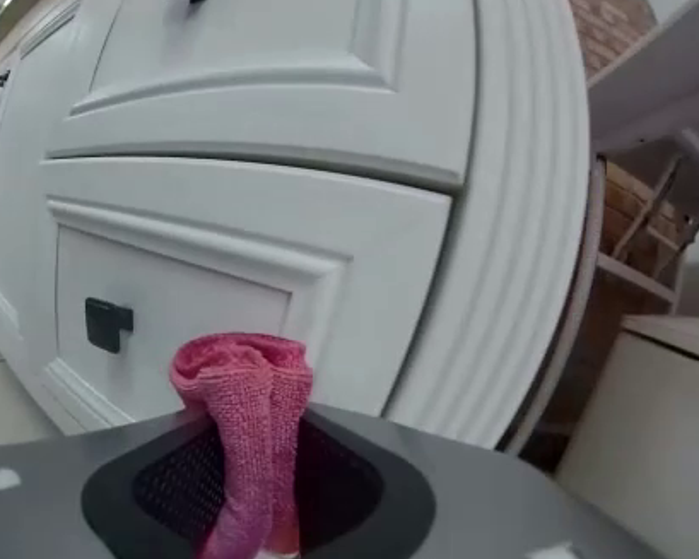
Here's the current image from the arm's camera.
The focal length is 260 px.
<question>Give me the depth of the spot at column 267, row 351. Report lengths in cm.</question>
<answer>9.3</answer>
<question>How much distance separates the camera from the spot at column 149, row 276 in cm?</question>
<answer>11.3</answer>
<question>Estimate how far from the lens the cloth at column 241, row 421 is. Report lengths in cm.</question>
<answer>7.5</answer>
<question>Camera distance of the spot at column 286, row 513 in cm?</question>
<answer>8.6</answer>
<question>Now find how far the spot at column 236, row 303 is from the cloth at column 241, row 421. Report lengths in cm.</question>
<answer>5.3</answer>
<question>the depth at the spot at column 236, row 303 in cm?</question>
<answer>10.9</answer>
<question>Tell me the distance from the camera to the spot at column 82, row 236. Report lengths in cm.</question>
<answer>11.5</answer>
